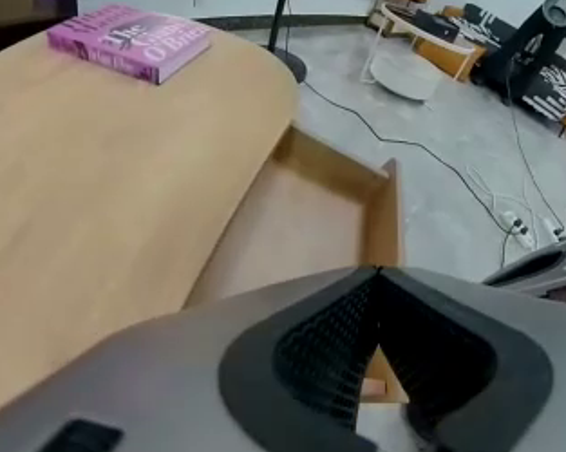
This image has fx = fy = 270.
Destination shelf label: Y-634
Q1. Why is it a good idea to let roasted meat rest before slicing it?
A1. Resting helps the meat keep more of its juices when it is cut.

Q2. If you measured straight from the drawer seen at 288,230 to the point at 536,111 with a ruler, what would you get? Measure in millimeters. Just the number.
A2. 2946

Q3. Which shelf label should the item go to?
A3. The item should go to the shelf labelled Y-634.

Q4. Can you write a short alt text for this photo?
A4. A gripper's view of a light wooden table with a pink book on top and an empty drawer pulled open.

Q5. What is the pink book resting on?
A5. It is resting on a light wooden tabletop.

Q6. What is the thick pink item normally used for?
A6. Reading

